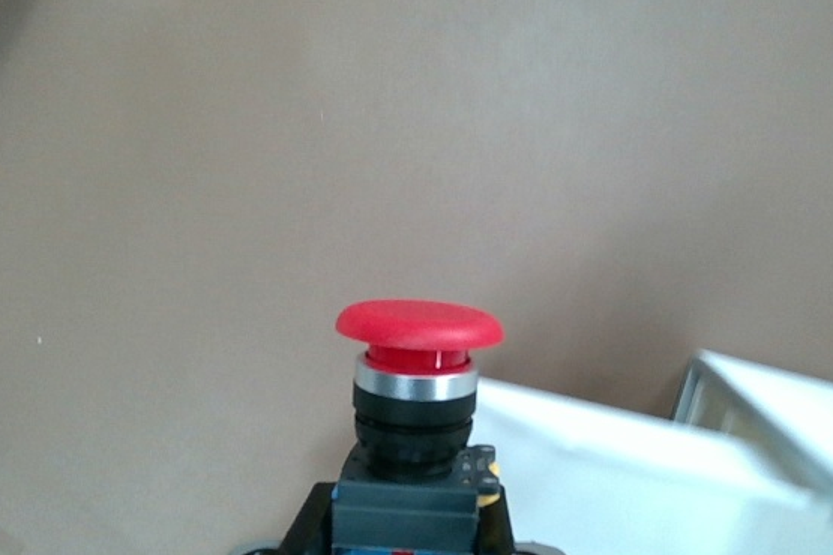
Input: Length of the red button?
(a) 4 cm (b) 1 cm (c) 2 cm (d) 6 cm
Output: (a)
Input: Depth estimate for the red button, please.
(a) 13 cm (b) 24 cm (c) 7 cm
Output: (a)
